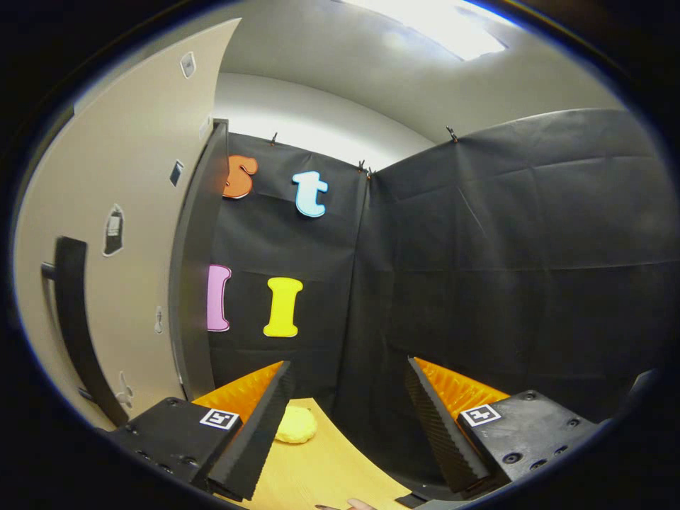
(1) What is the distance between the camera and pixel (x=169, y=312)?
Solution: The z-distance from the camera to pixel (x=169, y=312) is 29.9cm.
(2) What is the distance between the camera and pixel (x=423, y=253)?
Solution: The z-distance from the camera to pixel (x=423, y=253) is 81.5cm.
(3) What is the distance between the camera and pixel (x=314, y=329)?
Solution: The z-distance from the camera to pixel (x=314, y=329) is 104.1cm.
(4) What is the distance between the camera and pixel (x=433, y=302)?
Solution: The z-distance from the camera to pixel (x=433, y=302) is 72.7cm.
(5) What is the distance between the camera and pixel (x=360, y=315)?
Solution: The z-distance from the camera to pixel (x=360, y=315) is 108.9cm.
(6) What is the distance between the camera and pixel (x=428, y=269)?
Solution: The z-distance from the camera to pixel (x=428, y=269) is 77.9cm.
